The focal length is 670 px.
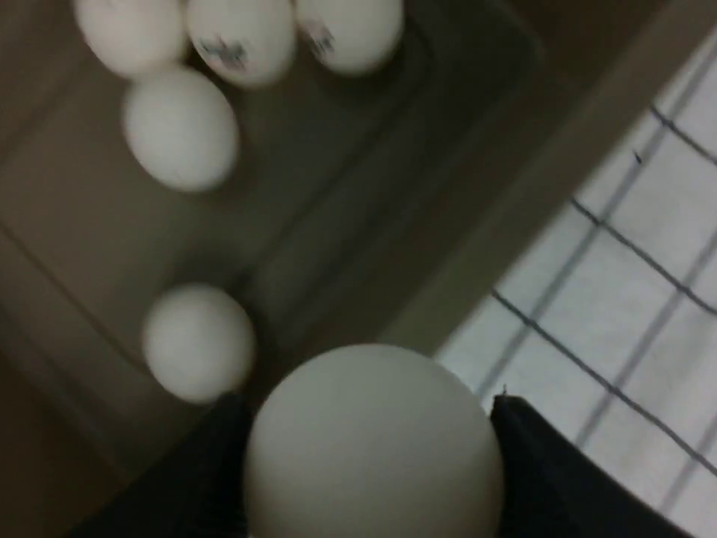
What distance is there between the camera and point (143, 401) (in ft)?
0.797

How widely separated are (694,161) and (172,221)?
0.658ft

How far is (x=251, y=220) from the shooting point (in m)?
0.248

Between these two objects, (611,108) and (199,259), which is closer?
(611,108)

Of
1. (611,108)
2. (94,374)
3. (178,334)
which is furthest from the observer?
(94,374)

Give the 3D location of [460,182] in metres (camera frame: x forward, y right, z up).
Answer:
(0.236, 0.036, 0.030)

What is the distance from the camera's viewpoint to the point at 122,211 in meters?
0.244

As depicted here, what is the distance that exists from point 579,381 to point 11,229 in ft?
0.710

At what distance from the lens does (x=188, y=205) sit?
246mm

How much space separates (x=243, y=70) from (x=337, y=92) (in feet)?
0.122

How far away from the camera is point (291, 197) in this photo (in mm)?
249

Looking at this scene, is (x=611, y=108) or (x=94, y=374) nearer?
(x=611, y=108)

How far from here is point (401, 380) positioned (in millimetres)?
104

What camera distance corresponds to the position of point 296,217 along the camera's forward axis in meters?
0.249

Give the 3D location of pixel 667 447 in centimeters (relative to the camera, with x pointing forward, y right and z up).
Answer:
(25.9, 11.8, -6.8)

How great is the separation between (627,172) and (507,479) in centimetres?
19.3

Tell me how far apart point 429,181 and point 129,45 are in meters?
0.113

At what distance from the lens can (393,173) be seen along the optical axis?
0.252 meters

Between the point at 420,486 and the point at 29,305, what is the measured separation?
196 mm

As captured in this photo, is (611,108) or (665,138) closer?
(611,108)

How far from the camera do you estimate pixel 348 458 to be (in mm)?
95

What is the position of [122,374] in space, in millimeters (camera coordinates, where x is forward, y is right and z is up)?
(243, -85, -38)

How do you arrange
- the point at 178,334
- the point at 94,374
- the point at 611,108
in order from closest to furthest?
1. the point at 611,108
2. the point at 178,334
3. the point at 94,374
